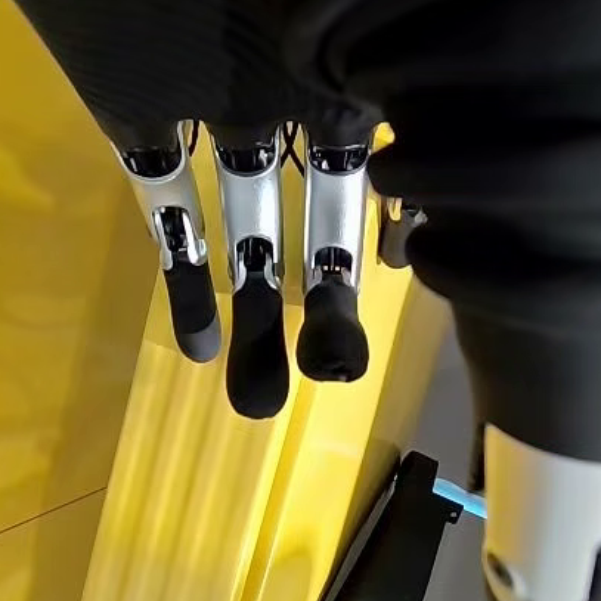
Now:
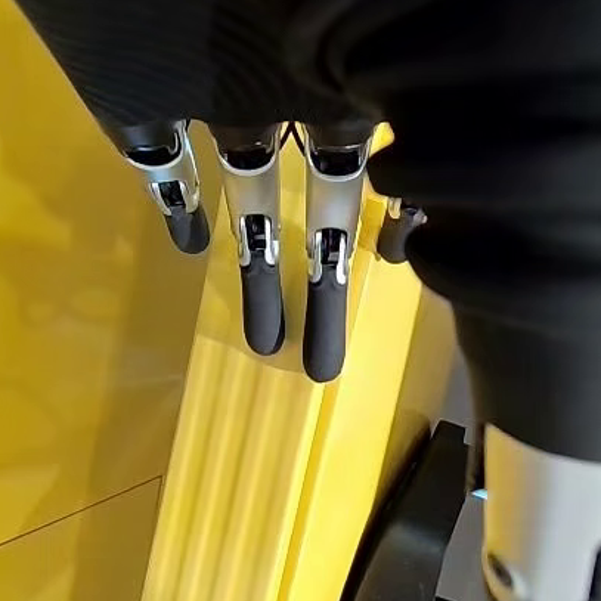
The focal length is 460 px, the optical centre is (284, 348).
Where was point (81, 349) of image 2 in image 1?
[47, 337]
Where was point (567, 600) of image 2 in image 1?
on the gripper
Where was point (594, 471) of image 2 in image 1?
on the gripper
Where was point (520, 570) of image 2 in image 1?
on the gripper
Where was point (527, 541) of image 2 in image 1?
on the gripper
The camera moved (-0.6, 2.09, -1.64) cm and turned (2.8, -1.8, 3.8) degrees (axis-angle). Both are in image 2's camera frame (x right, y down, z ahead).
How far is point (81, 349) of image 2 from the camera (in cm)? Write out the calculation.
Match in image 1: (47, 337)
Lens distortion: small
Without the rotation = (47, 337) rotated by (-2.8, 1.8, -3.8) degrees = (65, 374)
Disparity in y = 374 − 349 = 25 px
Pixels from centre = 374 − 348 = 26 px
Depth = (focal length × move down − pixels from centre × move ahead) ÷ disparity = (460 × 2.09 − 26 × (-1.64)) ÷ 25 = (961.4 − (-42.64)) ÷ 25 = 1004.04 ÷ 25 = 40.2 cm
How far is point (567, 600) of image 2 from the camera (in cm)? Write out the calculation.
Match in image 1: it moves with the camera, so can't triangulate
Depth ≈ 6.6 cm
